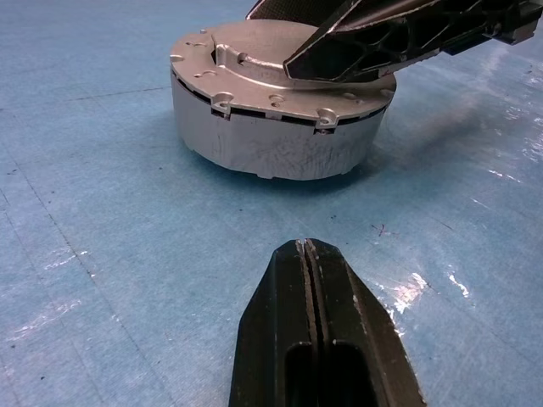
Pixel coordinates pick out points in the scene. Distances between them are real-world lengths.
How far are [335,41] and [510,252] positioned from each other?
10.4cm

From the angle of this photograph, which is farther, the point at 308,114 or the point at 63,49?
the point at 63,49

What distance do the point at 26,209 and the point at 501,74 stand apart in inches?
13.69

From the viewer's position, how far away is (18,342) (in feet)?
0.281

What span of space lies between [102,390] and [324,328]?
0.058 m

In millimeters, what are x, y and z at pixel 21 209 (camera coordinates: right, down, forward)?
(-88, 0, 116)

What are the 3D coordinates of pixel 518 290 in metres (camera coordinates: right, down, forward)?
(0.087, 0.028, 0.116)

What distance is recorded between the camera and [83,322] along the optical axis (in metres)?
0.091

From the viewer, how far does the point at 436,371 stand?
3.62 inches

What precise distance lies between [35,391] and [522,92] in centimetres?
33.5

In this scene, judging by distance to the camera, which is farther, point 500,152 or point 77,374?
point 500,152

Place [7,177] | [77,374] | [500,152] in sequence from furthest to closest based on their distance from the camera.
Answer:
[500,152] → [7,177] → [77,374]

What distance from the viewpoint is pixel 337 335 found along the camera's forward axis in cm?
6.0

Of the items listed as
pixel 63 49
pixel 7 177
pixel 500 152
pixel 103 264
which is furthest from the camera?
pixel 63 49

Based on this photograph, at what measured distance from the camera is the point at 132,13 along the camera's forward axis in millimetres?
277

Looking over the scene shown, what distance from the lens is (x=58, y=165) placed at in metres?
0.134

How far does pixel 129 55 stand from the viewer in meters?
0.217

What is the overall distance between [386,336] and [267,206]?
0.077m

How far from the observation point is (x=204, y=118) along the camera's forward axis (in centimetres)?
11.9

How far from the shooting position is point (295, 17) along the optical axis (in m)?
0.161

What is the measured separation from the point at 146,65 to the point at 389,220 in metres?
0.176

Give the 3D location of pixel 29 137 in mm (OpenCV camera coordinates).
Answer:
(-106, -32, 144)
